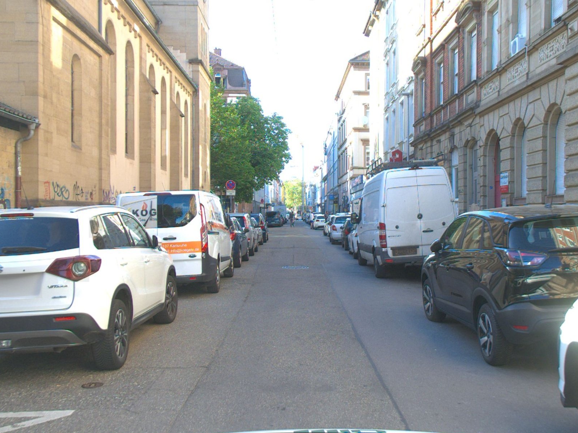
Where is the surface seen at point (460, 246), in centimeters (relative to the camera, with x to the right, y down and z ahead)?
(217, 36, 733)

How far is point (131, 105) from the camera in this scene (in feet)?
78.0

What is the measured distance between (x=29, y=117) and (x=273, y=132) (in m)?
43.3

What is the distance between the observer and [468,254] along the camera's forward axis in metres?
6.91

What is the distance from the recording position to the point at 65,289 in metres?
5.31

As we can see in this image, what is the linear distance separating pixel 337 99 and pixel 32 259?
73.2 meters

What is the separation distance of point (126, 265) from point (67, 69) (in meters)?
11.2

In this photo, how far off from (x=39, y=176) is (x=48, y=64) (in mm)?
2662

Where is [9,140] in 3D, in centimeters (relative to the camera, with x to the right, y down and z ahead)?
(-621, -160, 1317)

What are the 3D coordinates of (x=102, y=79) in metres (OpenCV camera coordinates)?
(-5.80, -4.07, 18.35)

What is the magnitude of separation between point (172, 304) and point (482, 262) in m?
4.35

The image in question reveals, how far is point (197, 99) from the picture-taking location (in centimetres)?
3685

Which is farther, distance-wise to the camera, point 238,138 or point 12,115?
point 238,138

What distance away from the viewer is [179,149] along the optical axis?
3068 centimetres

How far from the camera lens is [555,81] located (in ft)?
43.8

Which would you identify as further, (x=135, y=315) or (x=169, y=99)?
(x=169, y=99)

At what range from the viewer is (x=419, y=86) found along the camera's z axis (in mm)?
27387

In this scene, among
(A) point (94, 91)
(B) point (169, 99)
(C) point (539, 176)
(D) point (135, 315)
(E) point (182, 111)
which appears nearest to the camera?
(D) point (135, 315)

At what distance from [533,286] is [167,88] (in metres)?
26.5

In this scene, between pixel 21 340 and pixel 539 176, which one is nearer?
pixel 21 340

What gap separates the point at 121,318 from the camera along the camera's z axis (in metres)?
5.95

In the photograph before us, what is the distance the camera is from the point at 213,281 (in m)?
11.4

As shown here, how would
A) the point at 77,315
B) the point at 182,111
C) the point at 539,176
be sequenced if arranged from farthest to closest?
the point at 182,111 → the point at 539,176 → the point at 77,315
